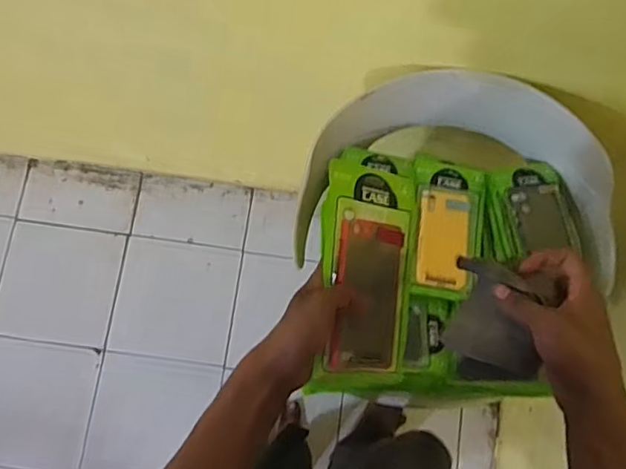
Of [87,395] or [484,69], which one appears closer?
[484,69]

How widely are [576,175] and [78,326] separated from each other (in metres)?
1.210

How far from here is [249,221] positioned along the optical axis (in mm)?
1565

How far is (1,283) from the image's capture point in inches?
59.27

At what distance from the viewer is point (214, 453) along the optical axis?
0.483m

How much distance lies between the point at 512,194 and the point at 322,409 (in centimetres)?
81.0

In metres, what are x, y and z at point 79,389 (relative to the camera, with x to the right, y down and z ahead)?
(-0.580, 0.387, 1.458)

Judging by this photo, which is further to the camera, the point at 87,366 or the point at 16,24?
the point at 87,366

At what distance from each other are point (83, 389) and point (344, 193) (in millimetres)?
1160

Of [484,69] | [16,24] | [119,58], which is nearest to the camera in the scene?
[484,69]

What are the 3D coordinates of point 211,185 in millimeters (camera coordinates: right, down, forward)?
(-274, -131, 1580)

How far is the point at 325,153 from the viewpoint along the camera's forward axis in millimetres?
879

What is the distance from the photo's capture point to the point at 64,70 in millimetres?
1271

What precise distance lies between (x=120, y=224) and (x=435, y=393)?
956 millimetres

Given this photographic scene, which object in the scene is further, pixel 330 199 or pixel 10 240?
pixel 10 240

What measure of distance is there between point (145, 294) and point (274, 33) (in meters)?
0.729

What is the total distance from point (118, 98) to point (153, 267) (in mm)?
437

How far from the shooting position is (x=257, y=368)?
19.85 inches

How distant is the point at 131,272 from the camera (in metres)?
1.525

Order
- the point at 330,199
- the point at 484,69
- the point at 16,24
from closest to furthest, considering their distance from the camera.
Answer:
the point at 330,199
the point at 484,69
the point at 16,24

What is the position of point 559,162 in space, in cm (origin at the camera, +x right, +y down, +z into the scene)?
(38.0, -11.0, 90.2)

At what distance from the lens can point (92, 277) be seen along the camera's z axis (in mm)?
1515

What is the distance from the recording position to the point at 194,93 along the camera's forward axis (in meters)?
1.402
